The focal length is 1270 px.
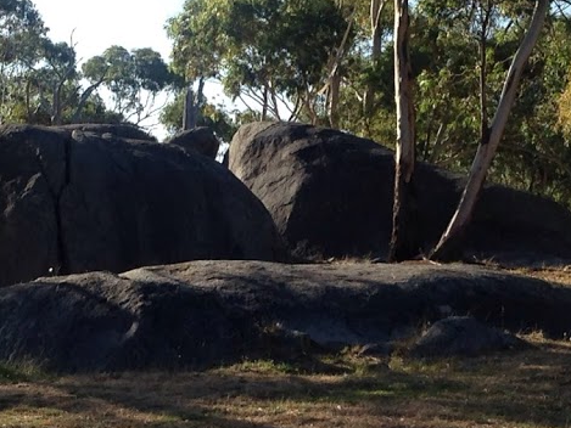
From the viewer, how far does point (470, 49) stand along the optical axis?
87.7 ft

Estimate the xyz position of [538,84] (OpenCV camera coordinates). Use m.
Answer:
(6.35, -3.25, 32.13)

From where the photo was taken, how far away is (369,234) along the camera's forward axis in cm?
2227

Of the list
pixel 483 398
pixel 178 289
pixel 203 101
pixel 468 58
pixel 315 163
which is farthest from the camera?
pixel 203 101

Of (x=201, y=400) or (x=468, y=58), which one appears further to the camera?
(x=468, y=58)

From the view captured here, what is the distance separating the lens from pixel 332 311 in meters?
13.2

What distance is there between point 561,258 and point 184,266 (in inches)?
401

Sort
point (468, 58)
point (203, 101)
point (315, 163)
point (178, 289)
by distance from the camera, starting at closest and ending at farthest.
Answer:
point (178, 289)
point (315, 163)
point (468, 58)
point (203, 101)

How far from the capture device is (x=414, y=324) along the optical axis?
527 inches

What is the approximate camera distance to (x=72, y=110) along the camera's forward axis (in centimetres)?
4870

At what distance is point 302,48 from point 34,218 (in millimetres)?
17150

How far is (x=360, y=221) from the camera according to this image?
73.6 ft

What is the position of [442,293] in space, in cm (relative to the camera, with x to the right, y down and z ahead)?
(170, 86, 1378)

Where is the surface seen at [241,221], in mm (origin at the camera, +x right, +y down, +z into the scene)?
(-636, 116, 18480)

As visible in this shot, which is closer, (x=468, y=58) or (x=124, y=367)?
(x=124, y=367)

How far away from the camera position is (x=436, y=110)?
3095 centimetres

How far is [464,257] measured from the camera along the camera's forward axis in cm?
2149

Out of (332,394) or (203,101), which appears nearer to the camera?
(332,394)

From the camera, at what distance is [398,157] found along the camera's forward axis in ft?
64.8

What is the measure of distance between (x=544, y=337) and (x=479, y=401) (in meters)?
3.26

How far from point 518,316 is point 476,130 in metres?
17.1

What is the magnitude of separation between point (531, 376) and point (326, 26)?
22.2m

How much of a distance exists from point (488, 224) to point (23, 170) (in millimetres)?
9395
